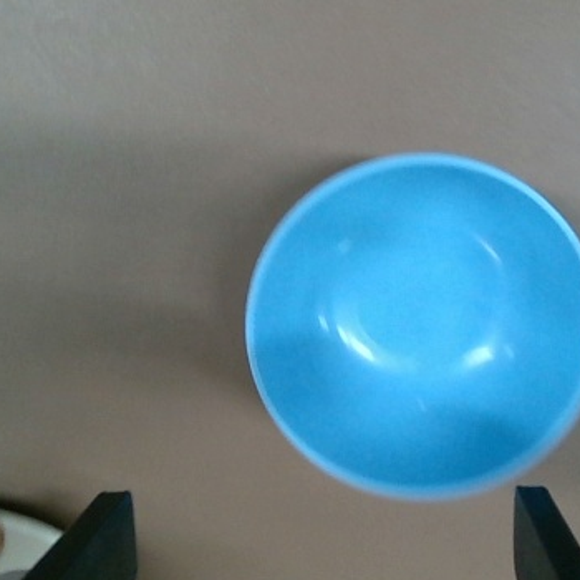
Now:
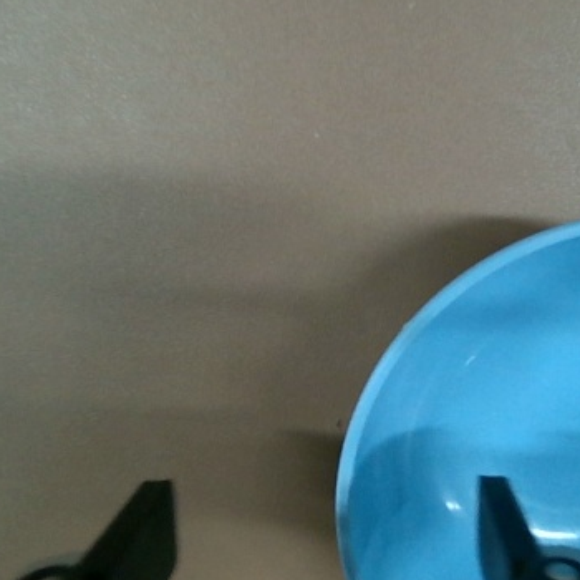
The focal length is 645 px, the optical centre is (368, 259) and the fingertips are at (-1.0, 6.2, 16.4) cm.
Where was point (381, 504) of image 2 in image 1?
[279, 342]
